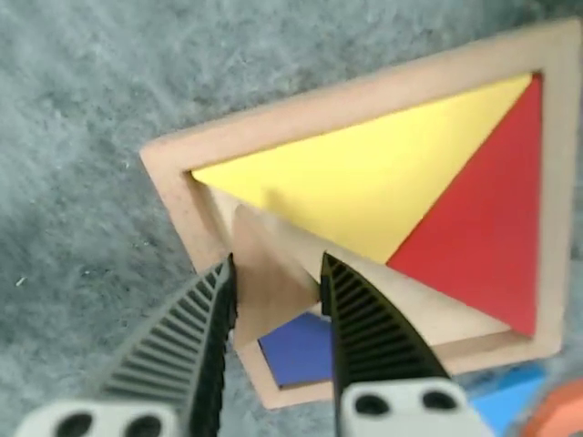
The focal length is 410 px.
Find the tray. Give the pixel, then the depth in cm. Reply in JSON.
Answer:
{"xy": [179, 195], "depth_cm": 13.6}

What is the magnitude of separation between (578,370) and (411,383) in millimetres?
137

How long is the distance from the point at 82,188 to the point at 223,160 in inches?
2.05

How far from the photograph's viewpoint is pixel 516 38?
0.115 meters

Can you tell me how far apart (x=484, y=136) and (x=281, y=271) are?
0.073 meters

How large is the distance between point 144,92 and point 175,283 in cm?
7.0

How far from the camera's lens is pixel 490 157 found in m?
0.127

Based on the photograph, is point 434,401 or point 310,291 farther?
point 310,291

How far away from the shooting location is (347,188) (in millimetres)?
132

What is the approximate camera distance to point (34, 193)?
0.144 meters

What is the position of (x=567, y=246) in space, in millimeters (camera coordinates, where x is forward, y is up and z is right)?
(139, -8, 93)

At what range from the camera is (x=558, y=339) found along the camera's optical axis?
153 mm

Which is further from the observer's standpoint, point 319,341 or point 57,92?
point 319,341

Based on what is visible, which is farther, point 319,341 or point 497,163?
point 319,341

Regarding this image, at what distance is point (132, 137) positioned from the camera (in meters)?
0.133

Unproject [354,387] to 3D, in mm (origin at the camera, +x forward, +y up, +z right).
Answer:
(76, -30, 12)

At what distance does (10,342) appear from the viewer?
0.173 metres

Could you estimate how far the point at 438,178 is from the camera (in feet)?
0.425
